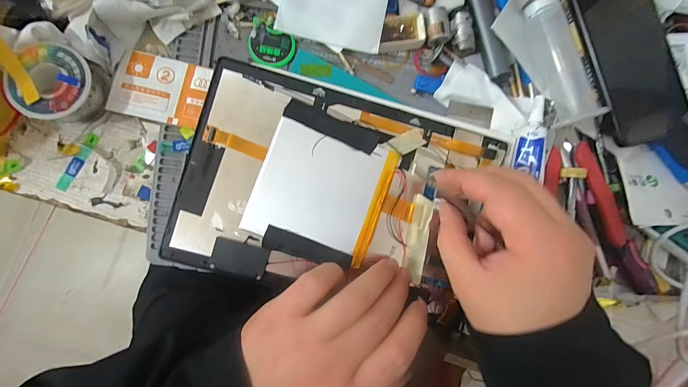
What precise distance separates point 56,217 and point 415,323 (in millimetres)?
1047

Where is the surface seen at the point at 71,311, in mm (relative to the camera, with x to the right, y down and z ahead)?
(-785, 339, 902)

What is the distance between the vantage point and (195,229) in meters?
0.231

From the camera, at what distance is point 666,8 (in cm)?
28.4

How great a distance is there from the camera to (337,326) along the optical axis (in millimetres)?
182

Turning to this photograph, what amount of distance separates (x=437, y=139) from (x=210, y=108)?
178 mm

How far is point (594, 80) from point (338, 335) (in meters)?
0.282

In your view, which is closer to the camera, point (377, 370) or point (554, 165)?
point (377, 370)

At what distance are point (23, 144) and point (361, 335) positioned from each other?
0.287 meters

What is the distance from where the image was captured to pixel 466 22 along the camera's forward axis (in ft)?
0.846

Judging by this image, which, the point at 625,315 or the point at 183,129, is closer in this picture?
the point at 183,129

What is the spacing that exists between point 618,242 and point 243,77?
1.081 feet

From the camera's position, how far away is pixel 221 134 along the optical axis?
23.6cm

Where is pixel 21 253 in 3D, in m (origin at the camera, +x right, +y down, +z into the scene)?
(-0.938, 0.176, 0.912)

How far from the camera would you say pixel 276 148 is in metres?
0.238

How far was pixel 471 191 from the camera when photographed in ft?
0.621

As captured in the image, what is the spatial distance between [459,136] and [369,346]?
0.172 meters

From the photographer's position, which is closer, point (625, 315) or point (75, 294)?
point (625, 315)

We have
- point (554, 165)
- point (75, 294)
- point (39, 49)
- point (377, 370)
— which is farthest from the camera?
point (75, 294)

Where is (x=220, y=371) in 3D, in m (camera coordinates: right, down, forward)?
(-0.073, 0.105, 0.185)

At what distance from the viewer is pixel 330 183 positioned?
24.2cm

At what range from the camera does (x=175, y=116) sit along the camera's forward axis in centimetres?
24.3

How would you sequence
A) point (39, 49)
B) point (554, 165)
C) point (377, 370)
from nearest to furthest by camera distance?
point (377, 370) → point (39, 49) → point (554, 165)
